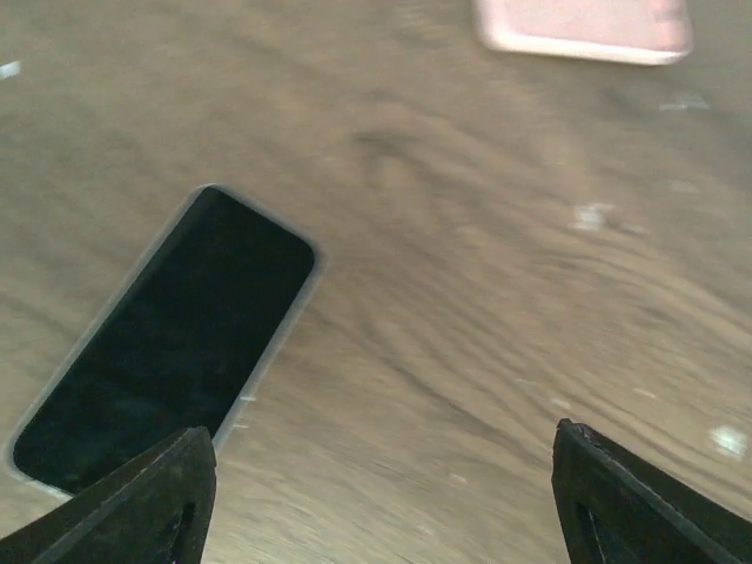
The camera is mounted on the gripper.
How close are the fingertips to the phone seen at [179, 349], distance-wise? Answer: around 14.6 centimetres
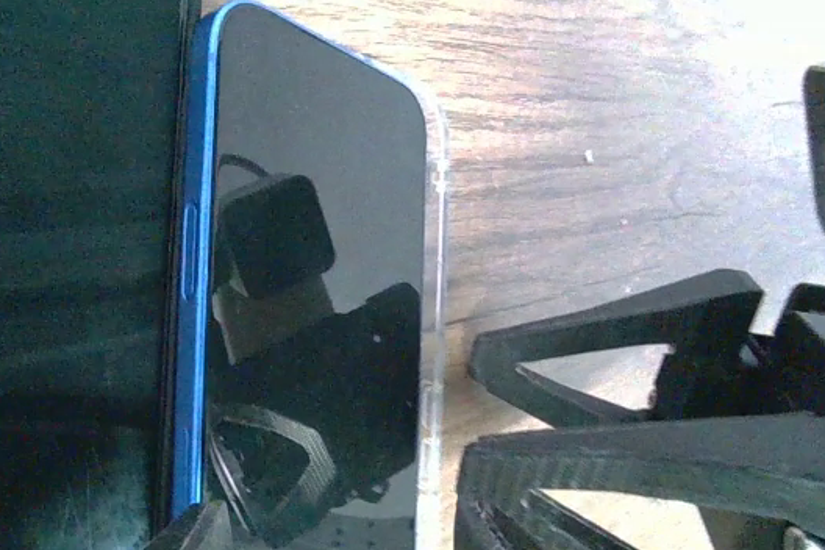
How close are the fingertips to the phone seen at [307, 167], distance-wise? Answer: around 7.6 centimetres
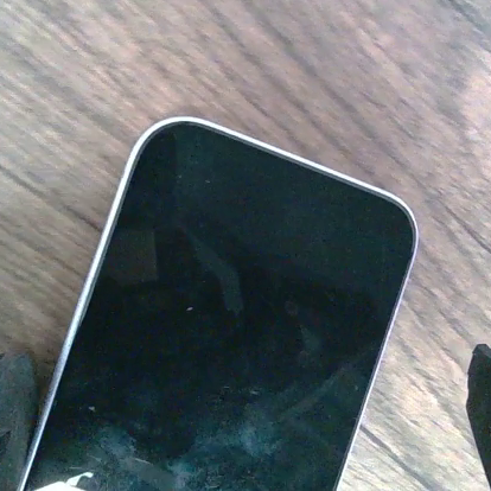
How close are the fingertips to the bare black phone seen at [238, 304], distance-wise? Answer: around 1.7 centimetres
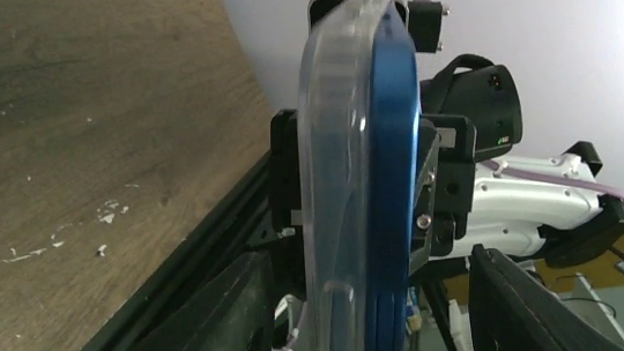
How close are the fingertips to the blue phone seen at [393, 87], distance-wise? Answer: around 4.6 centimetres
